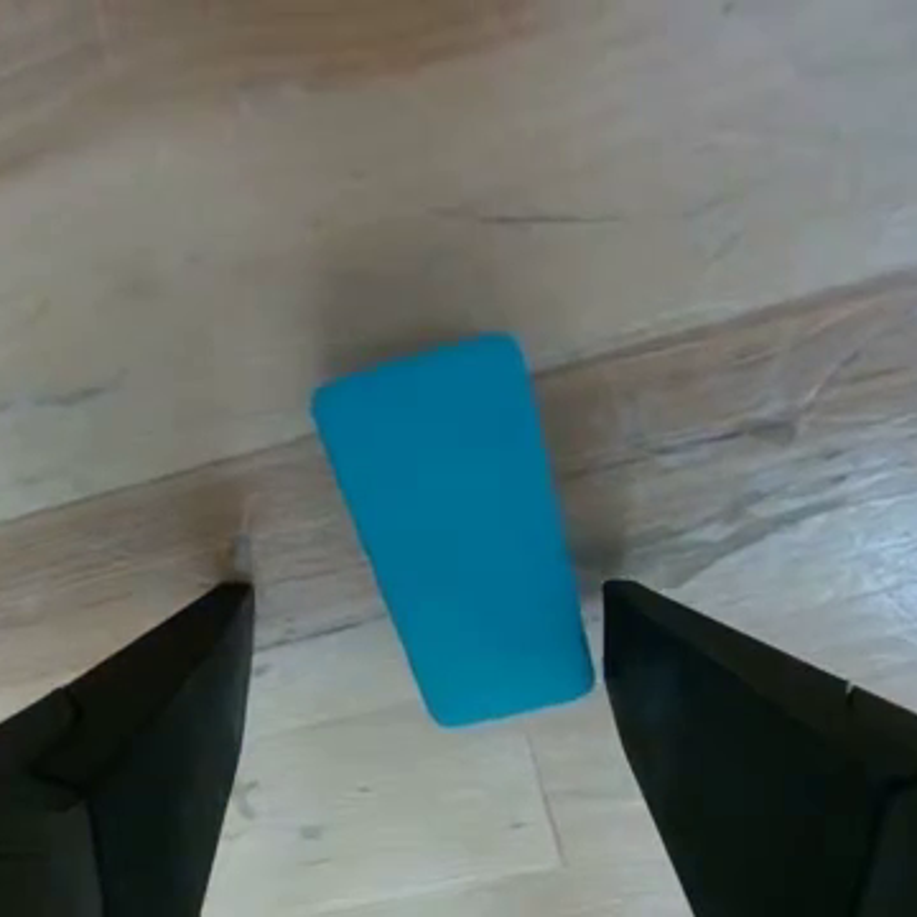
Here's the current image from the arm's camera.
**Please work out how wide the light-blue eraser at (429, 421) is.**
21 millimeters.

